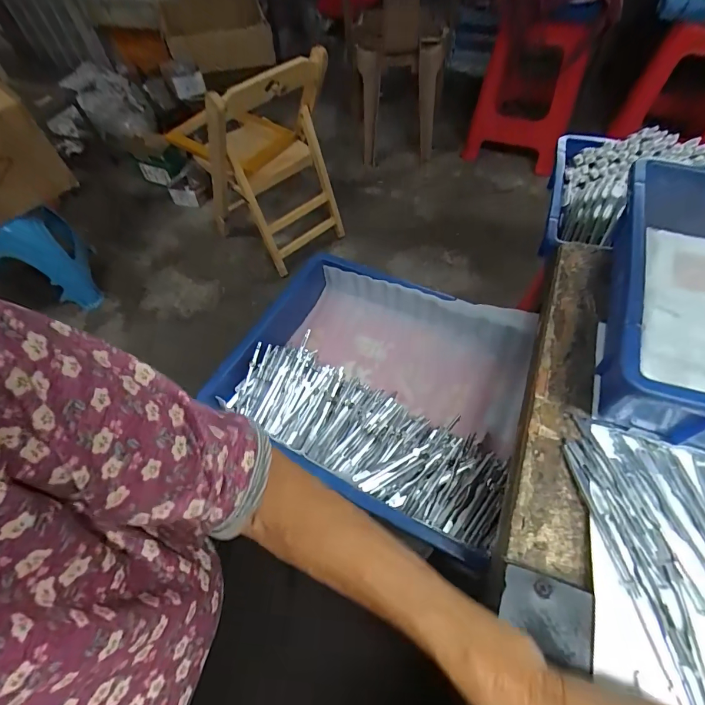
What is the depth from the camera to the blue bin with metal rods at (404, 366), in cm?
51.0
